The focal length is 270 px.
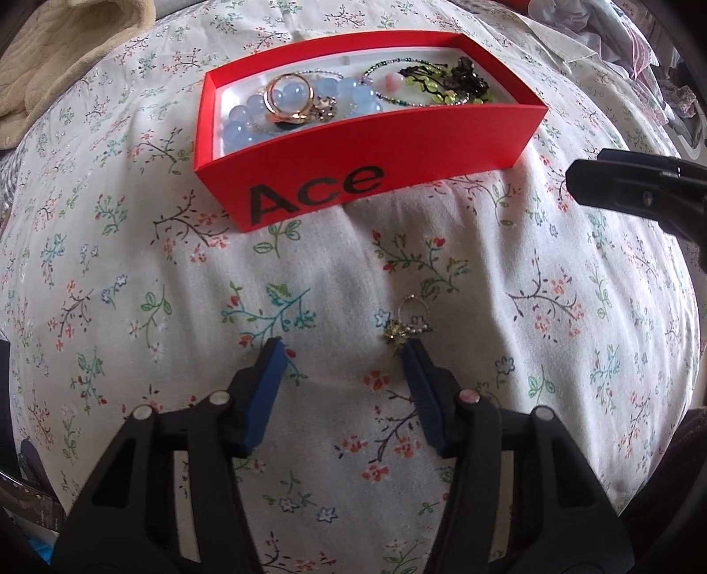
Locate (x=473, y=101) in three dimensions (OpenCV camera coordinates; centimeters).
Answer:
(7.2, -9.6, 11.3)

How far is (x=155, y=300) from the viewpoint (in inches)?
4.86

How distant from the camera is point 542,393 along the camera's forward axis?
3.90 inches

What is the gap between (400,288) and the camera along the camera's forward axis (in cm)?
12.9

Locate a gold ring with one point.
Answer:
[290, 100]

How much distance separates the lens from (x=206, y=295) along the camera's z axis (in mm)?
124

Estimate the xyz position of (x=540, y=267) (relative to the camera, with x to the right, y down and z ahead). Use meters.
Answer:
(0.114, -0.006, 0.125)

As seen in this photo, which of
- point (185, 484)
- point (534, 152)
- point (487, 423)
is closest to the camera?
point (487, 423)

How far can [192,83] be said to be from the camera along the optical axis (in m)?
0.207

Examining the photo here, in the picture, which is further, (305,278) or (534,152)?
(534,152)

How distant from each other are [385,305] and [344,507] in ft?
0.326

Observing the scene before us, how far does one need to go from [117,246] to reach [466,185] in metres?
0.221

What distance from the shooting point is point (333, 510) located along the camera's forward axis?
8.9 cm

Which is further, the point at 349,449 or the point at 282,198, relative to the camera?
the point at 282,198

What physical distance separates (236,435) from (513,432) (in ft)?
0.270

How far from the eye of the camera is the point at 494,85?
118 mm

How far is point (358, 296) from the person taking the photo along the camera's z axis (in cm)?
12.7

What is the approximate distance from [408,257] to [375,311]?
32 mm

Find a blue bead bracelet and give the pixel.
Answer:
(248, 119)
